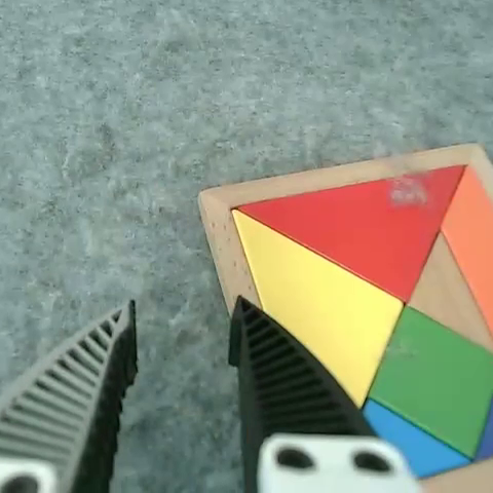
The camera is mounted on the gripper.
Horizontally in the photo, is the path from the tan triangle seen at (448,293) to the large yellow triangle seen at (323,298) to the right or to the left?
left
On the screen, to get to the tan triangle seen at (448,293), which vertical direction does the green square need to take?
up
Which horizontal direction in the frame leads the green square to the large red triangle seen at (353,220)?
left
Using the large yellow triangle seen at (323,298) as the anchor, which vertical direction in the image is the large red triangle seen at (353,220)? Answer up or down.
up
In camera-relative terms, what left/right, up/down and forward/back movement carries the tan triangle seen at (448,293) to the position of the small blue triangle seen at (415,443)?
left by 2.4 centimetres, then down by 4.4 centimetres, then back by 2.4 centimetres
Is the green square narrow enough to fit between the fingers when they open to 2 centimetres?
no
